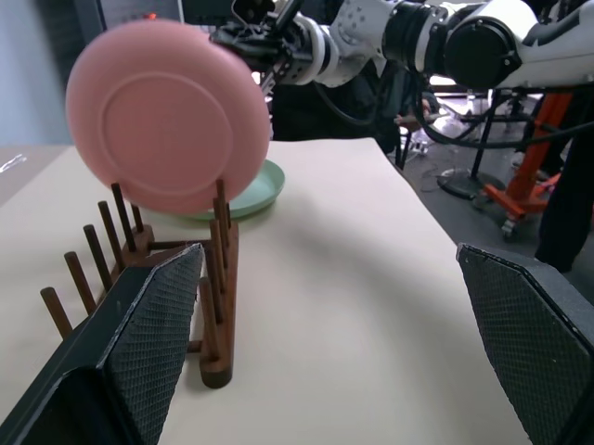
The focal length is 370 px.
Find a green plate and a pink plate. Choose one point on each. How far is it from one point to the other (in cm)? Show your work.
Green plate: at (264, 187), depth ≈ 55.5 cm
Pink plate: at (168, 111), depth ≈ 32.0 cm
Difference across the image ≈ 7.8 cm
Depth difference = 55.5 - 32.0 = 23.5 cm
Total distance = √(difference across the image² + depth difference²) = √(7.8² + 23.5²) = 24.8 cm
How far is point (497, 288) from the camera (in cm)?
8.3
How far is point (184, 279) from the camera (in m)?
0.089
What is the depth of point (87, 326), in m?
0.062
